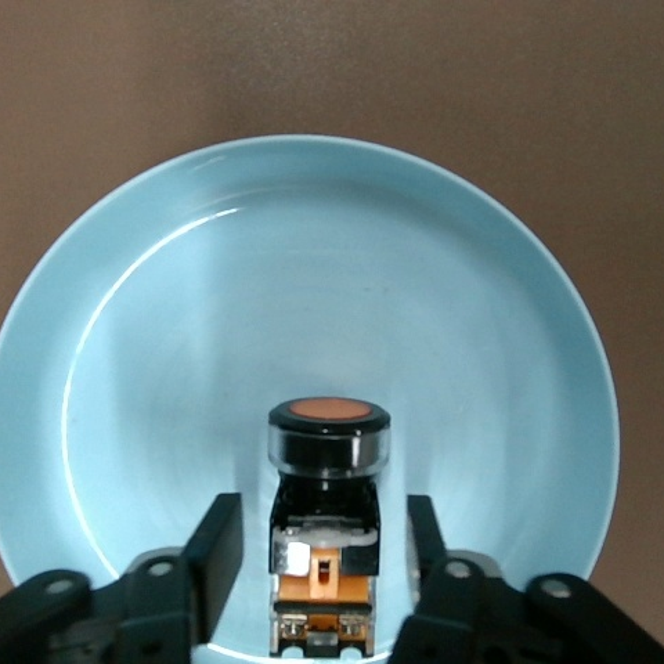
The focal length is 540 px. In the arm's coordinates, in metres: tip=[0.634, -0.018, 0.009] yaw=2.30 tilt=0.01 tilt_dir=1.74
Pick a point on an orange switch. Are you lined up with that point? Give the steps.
Orange switch: at (327, 477)
Spot straight below the gripper: (322, 540)
Gap right in the picture ≈ 0.003 m
Gap up in the picture ≈ 0.028 m
Picture right, in the arm's axes = (cos(yaw), sin(yaw)) = (cos(2.30), sin(2.30)) = (-0.666, 0.746)
Picture up, in the arm's axes = (-sin(yaw), cos(yaw)) = (-0.746, -0.666)
Move = gap right × picture right + gap up × picture up = 0.003 × (-0.666, 0.746) + 0.028 × (-0.746, -0.666) = (-0.023, -0.016) m
Goal = tip + move = (0.634, -0.018) + (-0.023, -0.016) = (0.611, -0.034) m
Distance to move = √((-0.023)² + (-0.016)²) = 0.028 m
Lined up (within 0.02 m)? 0.028 ≥ 0.02, so no
